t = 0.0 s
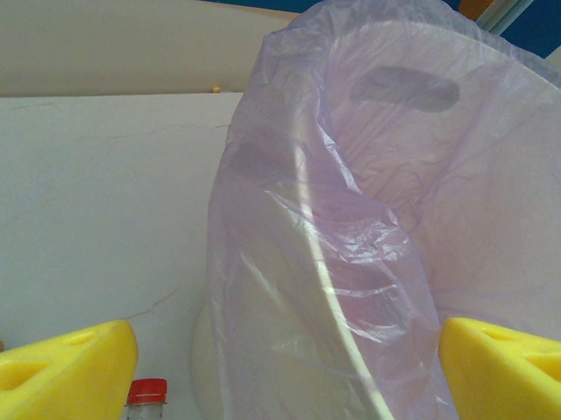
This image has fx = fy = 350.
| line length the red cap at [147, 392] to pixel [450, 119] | 12.2in |
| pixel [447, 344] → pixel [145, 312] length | 12.2in |
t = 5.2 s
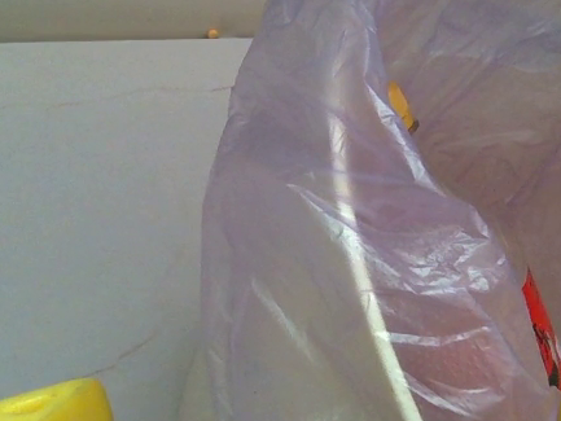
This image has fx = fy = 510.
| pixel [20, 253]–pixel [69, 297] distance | 1.8in |
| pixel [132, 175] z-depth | 16.6in |
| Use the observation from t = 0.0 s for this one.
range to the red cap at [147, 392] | 10.8in |
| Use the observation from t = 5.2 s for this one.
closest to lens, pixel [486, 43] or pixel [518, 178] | pixel [486, 43] |
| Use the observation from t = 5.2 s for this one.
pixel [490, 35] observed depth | 8.2in |
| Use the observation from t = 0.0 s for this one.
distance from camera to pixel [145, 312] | 13.3in |
